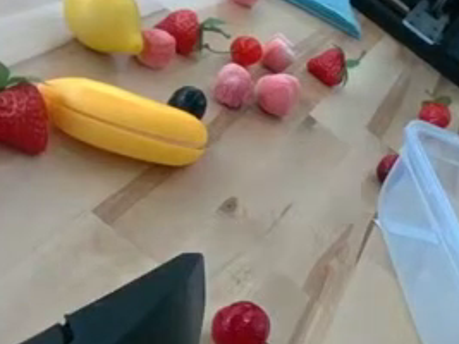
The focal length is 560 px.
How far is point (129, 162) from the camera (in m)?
0.362
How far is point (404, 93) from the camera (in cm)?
71.7
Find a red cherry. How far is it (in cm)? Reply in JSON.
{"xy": [243, 324], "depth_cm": 28.5}
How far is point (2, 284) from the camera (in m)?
0.260
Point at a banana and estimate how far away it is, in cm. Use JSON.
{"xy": [105, 116], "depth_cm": 32.9}
